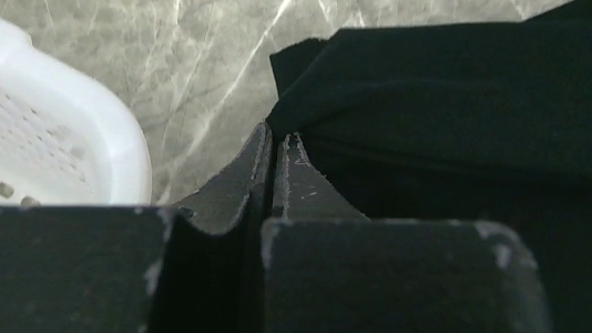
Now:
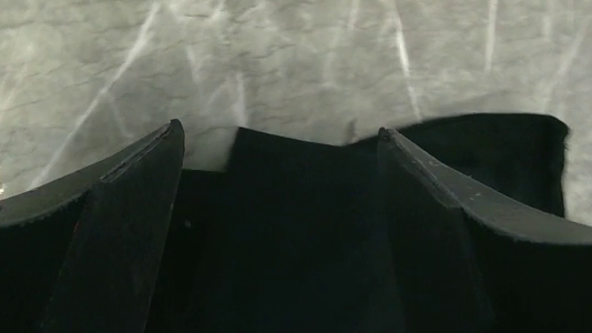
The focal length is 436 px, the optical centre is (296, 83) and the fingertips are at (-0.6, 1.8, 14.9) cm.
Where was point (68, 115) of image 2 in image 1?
[246, 49]
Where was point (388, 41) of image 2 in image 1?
out of view
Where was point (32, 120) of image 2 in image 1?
[225, 53]
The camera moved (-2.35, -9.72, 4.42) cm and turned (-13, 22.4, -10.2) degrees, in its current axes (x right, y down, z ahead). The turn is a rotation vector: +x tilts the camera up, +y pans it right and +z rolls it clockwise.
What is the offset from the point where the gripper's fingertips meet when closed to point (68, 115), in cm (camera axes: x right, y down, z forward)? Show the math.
In image 1: (246, 49)
Lens distortion: small
Without the rotation = (246, 49) rotated by (13, -22.4, 10.2) degrees = (66, -94)
Shift in y = -94 - 115 = -209 px
Pixels from centre = -94 - 83 = -177 px
Depth = (focal length × move down - pixels from centre × move ahead) / shift = (436 × (-9.72) - (-177) × 4.42) / (-209) = (-4237.92 - (-782.34)) / (-209) = -3455.58 / (-209) = 16.5 cm
Right of the camera = (x - centre x) × depth / focal length = (68 - 296) × 16.5 / 436 = -8.6 cm
Down from the camera = (y - centre y) × depth / focal length = (115 - 83) × 16.5 / 436 = 1.2 cm
Offset = (right, down, depth) - fingertips = (-8.6, 1.2, 16.5) - (-0.6, 1.8, 14.9) = (-8.0, -0.6, 1.6) cm
Between the fingers? no
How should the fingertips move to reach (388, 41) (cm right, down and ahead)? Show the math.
In image 1: out of view, so can't triangulate
Depth by eye ≈ 23.8 cm
Right of the camera = (x - centre x) × depth / focal length = (388 - 296) × 23.8 / 436 = 5.0 cm
Down from the camera = (y - centre y) × depth / focal length = (41 - 83) × 23.8 / 436 = -2.3 cm
Offset = (right, down, depth) - fingertips = (5.0, -2.3, 23.8) - (-0.6, 1.8, 14.9) = (5.6, -4.1, 8.9) cm
Between the fingers? no
